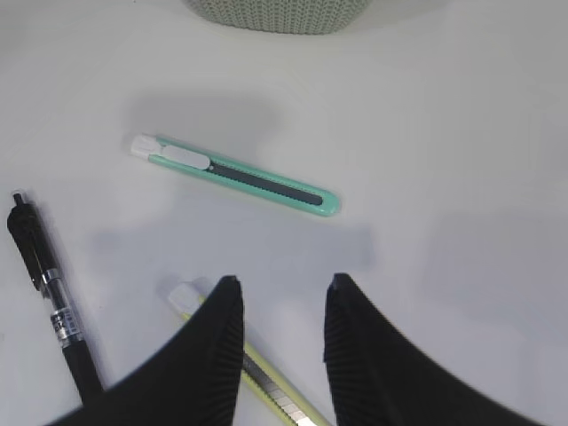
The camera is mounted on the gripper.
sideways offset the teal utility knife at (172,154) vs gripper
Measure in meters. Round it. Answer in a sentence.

To line the gripper up with the teal utility knife at (172,154), it needs to move 0.06 m left.

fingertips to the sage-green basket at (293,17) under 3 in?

No

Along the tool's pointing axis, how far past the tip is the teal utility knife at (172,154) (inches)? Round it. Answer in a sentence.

To be level with the teal utility knife at (172,154), the gripper must still advance 6 in.

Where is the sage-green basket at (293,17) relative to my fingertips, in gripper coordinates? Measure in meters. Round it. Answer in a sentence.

The hand-frame displacement from the fingertips to the sage-green basket at (293,17) is 0.01 m right, 0.06 m up and 0.19 m forward.

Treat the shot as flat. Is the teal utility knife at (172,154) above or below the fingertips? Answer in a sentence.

In the shot, the teal utility knife at (172,154) is above the fingertips.

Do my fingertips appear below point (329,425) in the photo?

No.

